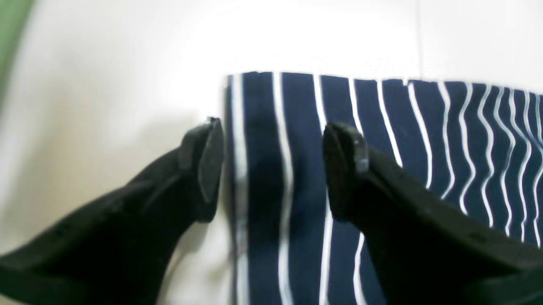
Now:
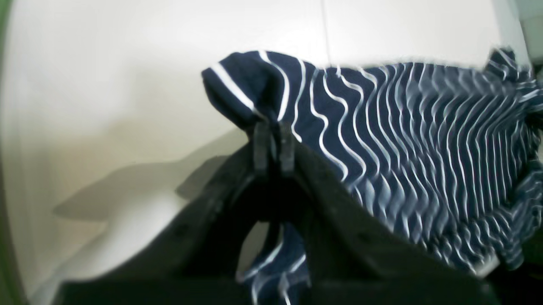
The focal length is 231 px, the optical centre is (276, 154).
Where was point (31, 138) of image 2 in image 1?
[52, 136]
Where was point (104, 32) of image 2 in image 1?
[159, 29]
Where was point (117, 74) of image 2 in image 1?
[163, 76]
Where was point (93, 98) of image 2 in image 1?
[130, 100]
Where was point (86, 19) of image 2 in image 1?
[144, 13]
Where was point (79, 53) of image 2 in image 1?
[128, 48]
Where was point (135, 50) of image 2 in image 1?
[189, 51]
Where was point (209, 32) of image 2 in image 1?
[276, 40]
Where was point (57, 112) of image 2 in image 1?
[88, 110]
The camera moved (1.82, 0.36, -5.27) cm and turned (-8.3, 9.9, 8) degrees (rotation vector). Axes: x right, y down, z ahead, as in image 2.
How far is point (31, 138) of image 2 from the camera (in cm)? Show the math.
In image 1: (52, 136)
Lens distortion: small
With the camera's turn undone = (52, 136) rotated by (8.3, -9.9, -8) degrees = (-49, 136)
Parallax in x = -49 - 31 = -80 px
Pixels from centre = -49 - 276 = -325 px
Depth = (focal length · move right - pixels from centre · move ahead) / parallax = (231 · 1.82 - (-325) · (-5.27)) / (-80) = (420.42 - 1712.75) / (-80) = -1292.33 / (-80) = 16.2 cm
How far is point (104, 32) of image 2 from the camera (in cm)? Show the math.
In image 1: (159, 29)
Lens distortion: small
With the camera's turn undone = (159, 29) rotated by (8.3, -9.9, -8) degrees = (64, -13)
Parallax in y = -13 - 32 = -45 px
Pixels from centre = -13 - 154 = -167 px
Depth = (focal length · move down - pixels from centre · move ahead) / parallax = (231 · 0.36 - (-167) · (-5.27)) / (-45) = (83.16 - 880.09) / (-45) = -796.93 / (-45) = 17.7 cm
